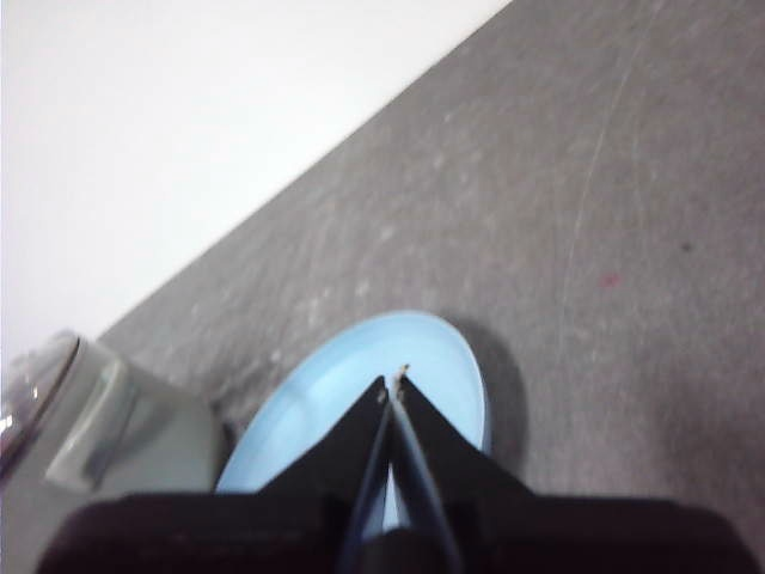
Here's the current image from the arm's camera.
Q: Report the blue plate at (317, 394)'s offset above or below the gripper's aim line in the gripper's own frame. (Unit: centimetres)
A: down 12.9 cm
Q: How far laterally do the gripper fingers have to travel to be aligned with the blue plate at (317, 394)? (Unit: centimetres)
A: left 5.0 cm
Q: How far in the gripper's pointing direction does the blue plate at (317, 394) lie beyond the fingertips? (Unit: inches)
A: 7.9 in
